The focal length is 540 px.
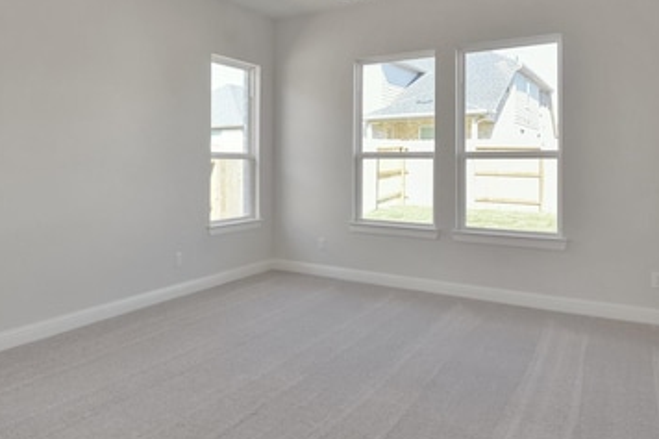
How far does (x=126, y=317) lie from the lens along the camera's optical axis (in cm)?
420

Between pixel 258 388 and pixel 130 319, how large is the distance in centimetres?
158

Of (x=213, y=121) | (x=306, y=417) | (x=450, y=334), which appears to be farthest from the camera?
(x=213, y=121)

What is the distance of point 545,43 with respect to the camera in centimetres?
486

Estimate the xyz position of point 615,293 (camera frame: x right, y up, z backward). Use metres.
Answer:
(2.21, -0.55, -4.80)

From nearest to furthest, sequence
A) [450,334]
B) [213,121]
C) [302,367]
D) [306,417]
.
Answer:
[306,417] → [302,367] → [450,334] → [213,121]

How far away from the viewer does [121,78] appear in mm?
4110

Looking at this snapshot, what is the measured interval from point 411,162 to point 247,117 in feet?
5.96

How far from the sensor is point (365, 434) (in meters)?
2.68

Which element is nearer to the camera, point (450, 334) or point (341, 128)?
point (450, 334)

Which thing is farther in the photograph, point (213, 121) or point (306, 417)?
point (213, 121)

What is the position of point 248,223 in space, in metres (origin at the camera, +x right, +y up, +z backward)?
(-0.89, -0.03, -5.75)

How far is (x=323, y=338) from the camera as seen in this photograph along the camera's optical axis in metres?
3.98

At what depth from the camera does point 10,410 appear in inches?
103

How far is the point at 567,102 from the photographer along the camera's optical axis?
4782 millimetres

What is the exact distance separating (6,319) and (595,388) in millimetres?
3604

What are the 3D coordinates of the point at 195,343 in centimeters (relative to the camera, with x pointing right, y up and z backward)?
(-94, -85, -371)

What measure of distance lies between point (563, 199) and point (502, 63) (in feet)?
4.21

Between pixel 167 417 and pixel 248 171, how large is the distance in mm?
3538

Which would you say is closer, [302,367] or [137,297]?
[302,367]

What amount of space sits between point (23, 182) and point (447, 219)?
3.70 m

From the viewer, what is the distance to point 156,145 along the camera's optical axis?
454cm

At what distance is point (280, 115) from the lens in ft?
19.9
